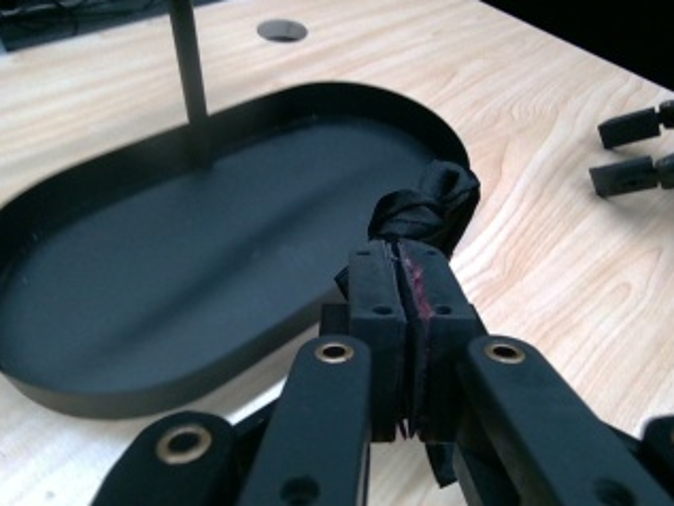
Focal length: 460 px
the stand post at (188, 62) vs the spot at pixel (377, 294), which is further away The farther one is the stand post at (188, 62).
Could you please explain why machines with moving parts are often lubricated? Lubrication reduces friction and wear between the parts that move against each other.
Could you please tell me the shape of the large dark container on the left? A long oval with rounded ends
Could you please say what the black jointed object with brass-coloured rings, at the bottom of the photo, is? It is a robotic or hand-held gripper with two jaws.
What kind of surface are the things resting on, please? A light wood-grain tabletop
